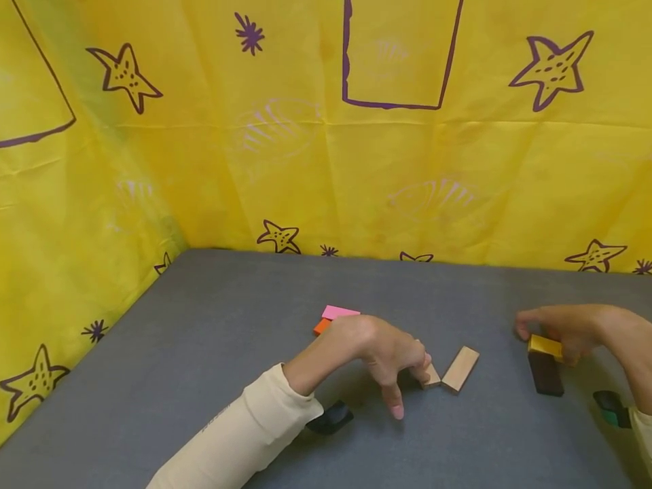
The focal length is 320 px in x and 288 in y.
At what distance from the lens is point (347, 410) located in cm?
35.4

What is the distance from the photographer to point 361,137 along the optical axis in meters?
0.496

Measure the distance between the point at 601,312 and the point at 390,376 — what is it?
255mm

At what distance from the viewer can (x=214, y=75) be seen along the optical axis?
48.3cm

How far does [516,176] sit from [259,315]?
51.2 cm

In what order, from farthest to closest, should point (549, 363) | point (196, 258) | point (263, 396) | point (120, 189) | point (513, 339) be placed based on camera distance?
point (196, 258)
point (120, 189)
point (513, 339)
point (549, 363)
point (263, 396)

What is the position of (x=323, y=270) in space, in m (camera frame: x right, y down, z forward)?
(-0.005, 0.059, 0.648)

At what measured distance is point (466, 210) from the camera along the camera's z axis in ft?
1.837

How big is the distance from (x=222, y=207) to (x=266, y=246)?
13.0 centimetres

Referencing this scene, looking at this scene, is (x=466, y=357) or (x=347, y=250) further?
(x=347, y=250)

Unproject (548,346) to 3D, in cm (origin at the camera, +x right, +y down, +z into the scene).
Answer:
(32.9, 16.9, 44.1)

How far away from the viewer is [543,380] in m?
0.410

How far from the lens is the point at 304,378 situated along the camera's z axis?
0.322 meters

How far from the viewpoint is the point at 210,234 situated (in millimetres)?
721

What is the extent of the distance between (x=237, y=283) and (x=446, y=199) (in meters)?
0.430

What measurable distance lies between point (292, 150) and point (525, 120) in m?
0.371

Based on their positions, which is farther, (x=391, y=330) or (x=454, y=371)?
(x=454, y=371)

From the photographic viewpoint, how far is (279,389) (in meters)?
0.319

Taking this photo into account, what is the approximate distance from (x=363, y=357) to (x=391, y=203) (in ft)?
1.104

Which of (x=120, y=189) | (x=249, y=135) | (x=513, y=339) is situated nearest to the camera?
(x=513, y=339)

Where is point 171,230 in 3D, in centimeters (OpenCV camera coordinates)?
(-34.0, -3.5, 73.4)

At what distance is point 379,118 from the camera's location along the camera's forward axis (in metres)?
0.468

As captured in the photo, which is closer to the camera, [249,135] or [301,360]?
[301,360]
